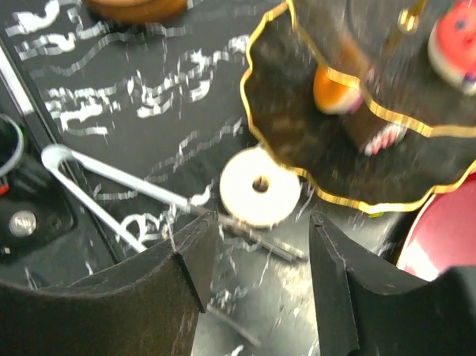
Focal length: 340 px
**With y pointing up, when moving the mouse from the white donut to the orange macaron, is the vertical offset negative or positive?**
positive

**If the image is turned a quarter turn clockwise, does the white donut end up lower or higher than the orange macaron?**
higher

**Turned a quarter turn counterclockwise, would the white donut sit above the orange macaron in the picture?**
no

**Scanning the photo bottom row first and moving up, which gets encountered later, the orange macaron or the white donut?**
the orange macaron

**Where should a text box go to avoid covering the dark three-tier stand near x=370, y=180, left or right?**
left

